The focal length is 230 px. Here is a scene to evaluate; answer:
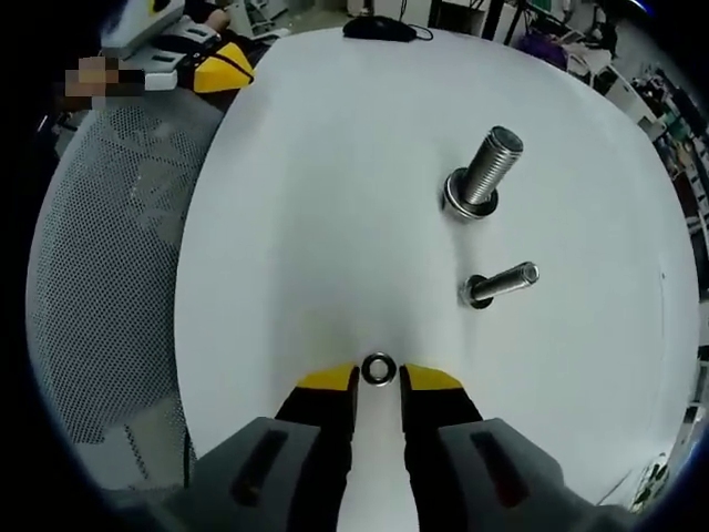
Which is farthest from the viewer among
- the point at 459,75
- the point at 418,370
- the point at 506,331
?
the point at 459,75

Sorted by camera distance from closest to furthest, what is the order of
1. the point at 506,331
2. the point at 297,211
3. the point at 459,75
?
the point at 506,331 → the point at 297,211 → the point at 459,75

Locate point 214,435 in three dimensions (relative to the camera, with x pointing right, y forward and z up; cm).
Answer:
(-11.2, 10.9, -12.5)

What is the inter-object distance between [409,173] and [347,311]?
10.2 cm

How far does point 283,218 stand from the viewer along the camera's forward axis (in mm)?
147

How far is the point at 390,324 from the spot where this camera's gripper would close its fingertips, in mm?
22

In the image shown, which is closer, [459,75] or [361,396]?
[361,396]

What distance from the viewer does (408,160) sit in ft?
0.515

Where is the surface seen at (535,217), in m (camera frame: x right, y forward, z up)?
(0.129, 0.144, 0.036)

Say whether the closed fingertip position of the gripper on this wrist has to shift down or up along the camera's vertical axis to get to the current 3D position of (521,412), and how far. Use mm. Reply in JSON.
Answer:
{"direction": "down", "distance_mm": 45}

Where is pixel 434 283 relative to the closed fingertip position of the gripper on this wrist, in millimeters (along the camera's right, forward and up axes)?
(28, 6, 44)

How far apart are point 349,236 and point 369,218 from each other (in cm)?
1.7

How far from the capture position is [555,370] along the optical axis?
0.375ft

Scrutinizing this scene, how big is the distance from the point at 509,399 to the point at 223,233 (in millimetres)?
228

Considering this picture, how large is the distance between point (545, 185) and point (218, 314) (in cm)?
27.6

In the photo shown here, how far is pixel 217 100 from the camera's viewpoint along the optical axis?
180 millimetres

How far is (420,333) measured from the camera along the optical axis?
127 millimetres

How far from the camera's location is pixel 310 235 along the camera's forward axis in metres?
0.144

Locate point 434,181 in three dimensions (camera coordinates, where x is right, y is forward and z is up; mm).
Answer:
(47, 152, 58)

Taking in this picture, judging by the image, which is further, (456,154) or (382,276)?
(456,154)

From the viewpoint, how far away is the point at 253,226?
147 millimetres

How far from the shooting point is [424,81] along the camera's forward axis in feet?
0.618

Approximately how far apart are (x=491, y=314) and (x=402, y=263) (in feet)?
0.211

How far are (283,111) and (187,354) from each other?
8.88 inches

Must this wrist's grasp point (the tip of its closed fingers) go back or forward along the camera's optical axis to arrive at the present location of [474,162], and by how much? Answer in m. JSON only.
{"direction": "back", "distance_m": 0.021}

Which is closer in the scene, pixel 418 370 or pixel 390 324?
pixel 418 370

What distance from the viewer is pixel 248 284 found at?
0.449 ft
